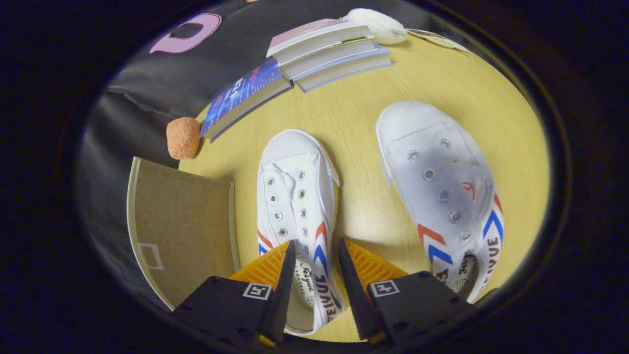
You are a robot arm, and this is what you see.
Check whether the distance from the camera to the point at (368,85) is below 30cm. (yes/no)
yes
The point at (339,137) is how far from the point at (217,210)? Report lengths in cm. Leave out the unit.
22.4
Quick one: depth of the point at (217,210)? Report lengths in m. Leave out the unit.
0.222
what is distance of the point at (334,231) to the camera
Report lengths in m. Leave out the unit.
0.170
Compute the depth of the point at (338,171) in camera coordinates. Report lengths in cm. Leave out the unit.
18.3
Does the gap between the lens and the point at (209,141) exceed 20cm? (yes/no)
yes
